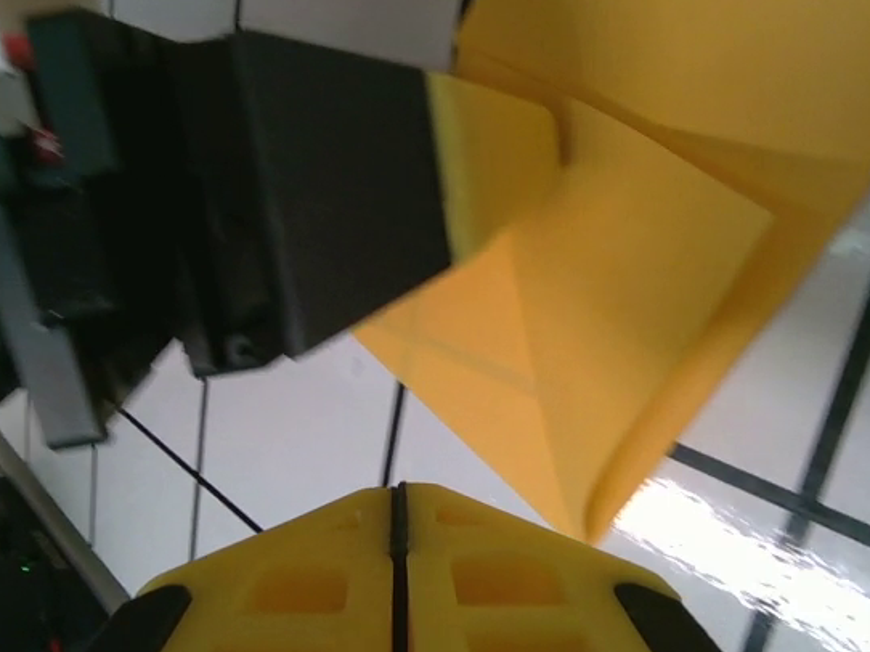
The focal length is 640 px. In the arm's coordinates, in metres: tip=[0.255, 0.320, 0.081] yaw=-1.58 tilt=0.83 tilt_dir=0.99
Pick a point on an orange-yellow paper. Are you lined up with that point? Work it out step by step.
Orange-yellow paper: at (724, 24)
Going straight down, the gripper lands at: (607, 420)
Error right in the picture ~ 0.025 m
Error up in the picture ~ 0.081 m
Picture right, in the arm's axes = (cos(yaw), sin(yaw)) = (cos(-1.58), sin(-1.58)) = (-0.009, -1.000)
Picture up, in the arm's axes = (-sin(yaw), cos(yaw)) = (1.000, -0.009)
Move = error right * picture right + error up * picture up = 0.025 * (-0.009, -1.000) + 0.081 * (1.000, -0.009) = (0.081, -0.026) m
New position = tip + move = (0.255, 0.320) + (0.081, -0.026) = (0.336, 0.294) m
Length of the move = sqrt(0.081**2 + (-0.026)**2) = 0.085 m
Lined up (within 0.02 m)? 0.085 >= 0.02, so no
